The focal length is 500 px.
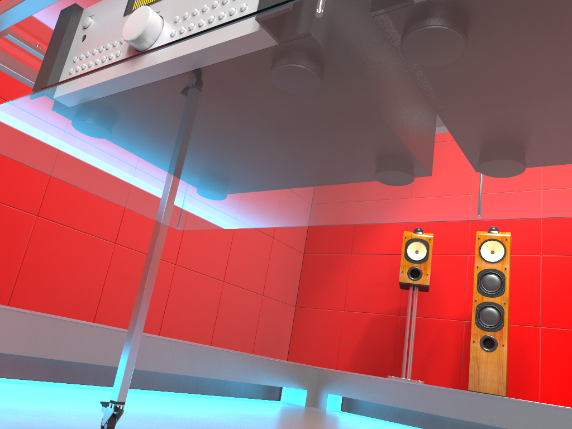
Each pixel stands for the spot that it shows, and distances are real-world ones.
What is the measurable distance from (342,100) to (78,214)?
8.51 feet

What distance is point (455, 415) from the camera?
2.72 meters

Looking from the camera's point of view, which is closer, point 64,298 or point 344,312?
point 64,298

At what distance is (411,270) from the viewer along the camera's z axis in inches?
134

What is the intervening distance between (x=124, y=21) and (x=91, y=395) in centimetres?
158

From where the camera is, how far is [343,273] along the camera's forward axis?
14.2 feet

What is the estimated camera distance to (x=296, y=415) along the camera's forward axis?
2395 millimetres

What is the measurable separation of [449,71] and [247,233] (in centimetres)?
359

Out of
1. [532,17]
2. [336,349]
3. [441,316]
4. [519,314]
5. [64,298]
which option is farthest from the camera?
[336,349]

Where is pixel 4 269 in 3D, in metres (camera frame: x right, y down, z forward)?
(-1.40, 0.27, 2.46)

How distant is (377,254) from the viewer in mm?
4216

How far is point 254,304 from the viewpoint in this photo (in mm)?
4032

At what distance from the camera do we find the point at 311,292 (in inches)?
175

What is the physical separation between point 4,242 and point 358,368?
2.71 metres

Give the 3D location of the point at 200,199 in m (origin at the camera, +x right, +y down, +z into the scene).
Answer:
(-0.16, -0.03, 0.92)

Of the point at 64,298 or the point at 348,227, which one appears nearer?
the point at 64,298

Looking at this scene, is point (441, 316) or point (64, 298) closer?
point (64, 298)

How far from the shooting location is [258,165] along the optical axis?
72 centimetres

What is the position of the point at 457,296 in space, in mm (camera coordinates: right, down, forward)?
(1285, 614, 3719)

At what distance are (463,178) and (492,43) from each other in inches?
10.8

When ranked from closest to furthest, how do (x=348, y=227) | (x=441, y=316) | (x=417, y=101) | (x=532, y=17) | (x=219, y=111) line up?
(x=532, y=17) → (x=417, y=101) → (x=219, y=111) → (x=441, y=316) → (x=348, y=227)

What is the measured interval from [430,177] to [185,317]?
2.99m

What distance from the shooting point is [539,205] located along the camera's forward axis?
0.69 meters
